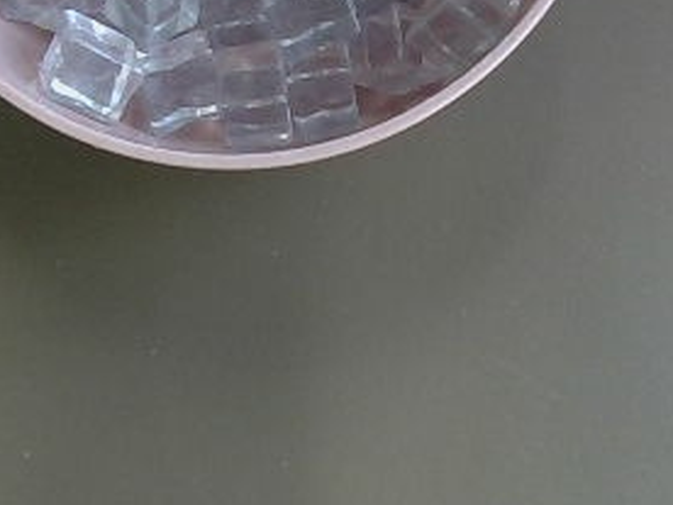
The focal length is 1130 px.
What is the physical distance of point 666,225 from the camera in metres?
0.37

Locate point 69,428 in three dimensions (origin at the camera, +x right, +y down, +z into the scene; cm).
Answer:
(-8.8, 5.8, 37.5)

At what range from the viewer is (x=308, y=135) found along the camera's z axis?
329 mm

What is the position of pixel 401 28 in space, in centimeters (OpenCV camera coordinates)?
(1.8, -6.3, 32.0)

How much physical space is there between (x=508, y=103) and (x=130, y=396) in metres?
0.16

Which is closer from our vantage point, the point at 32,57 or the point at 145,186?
the point at 32,57

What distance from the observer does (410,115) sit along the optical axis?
0.29 meters

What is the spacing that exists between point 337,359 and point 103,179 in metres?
0.10

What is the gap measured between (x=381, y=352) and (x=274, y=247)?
0.164 feet

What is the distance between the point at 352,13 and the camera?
0.33 metres

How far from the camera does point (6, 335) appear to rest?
0.38m

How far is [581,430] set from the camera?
0.36 meters

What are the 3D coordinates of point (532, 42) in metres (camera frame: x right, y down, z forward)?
(0.065, -0.070, 0.377)

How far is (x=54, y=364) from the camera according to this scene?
0.38m

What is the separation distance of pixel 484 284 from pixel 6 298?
16.0cm

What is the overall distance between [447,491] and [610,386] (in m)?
0.06

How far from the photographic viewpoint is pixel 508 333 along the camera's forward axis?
36.8 centimetres

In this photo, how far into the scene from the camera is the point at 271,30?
0.33 metres
